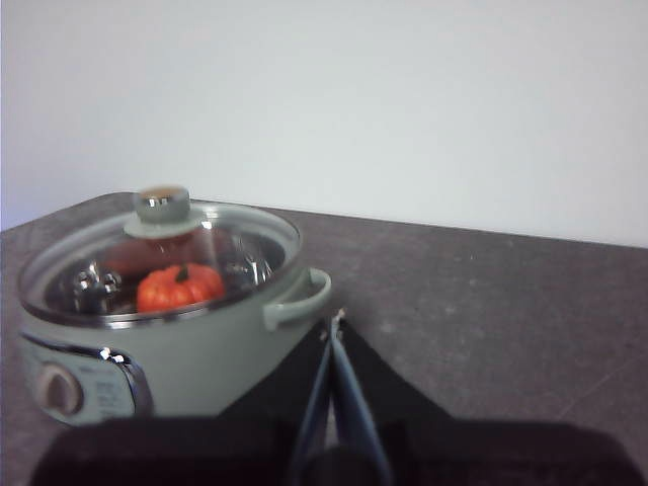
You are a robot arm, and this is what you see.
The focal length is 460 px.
Distance of the spot at pixel (536, 398) from the lens (millimeters)?
Looking through the camera, the spot at pixel (536, 398) is about 418 mm away.
Distance of the spot at pixel (23, 225) from the lens (millimeters)?
The spot at pixel (23, 225) sits 881 mm from the camera.
Could you check which is nearer to the camera, the spot at pixel (289, 91) or the spot at pixel (453, 29)?
Of the spot at pixel (289, 91) and the spot at pixel (453, 29), the lower depth value goes to the spot at pixel (453, 29).
